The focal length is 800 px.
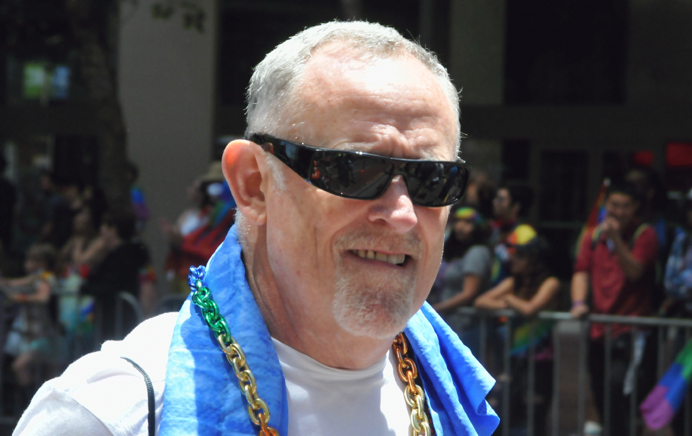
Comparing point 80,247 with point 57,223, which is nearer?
point 80,247

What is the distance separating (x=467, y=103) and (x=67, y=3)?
561 cm

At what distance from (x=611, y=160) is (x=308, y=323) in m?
10.4

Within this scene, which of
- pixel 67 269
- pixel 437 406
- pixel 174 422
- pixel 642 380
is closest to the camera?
pixel 174 422

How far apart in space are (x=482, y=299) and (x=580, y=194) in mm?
6741

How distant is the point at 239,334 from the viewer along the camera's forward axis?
160cm

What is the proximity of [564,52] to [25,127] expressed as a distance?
8.29m

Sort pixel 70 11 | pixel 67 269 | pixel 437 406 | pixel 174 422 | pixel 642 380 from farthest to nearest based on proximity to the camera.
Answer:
pixel 70 11 > pixel 67 269 > pixel 642 380 > pixel 437 406 > pixel 174 422

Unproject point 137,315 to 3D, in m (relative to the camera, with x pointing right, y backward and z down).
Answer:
(-1.56, -5.98, 0.73)

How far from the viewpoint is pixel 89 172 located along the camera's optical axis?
1227cm

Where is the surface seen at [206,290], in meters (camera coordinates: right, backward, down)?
(-0.29, -1.67, 0.15)

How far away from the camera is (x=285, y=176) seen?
63.2 inches

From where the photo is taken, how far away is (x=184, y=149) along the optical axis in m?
10.2

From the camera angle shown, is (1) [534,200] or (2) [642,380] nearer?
(2) [642,380]

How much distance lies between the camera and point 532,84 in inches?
461

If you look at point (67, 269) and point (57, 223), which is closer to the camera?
point (67, 269)

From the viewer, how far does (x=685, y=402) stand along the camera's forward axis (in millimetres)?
4977

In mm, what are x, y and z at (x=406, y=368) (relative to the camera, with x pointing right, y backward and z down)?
(141, -1860, 353)

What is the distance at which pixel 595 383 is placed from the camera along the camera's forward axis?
5406 mm

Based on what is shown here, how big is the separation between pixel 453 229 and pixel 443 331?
3.93m

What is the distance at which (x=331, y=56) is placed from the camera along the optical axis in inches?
63.7

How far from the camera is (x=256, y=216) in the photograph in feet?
5.50

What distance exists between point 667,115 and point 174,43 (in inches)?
259
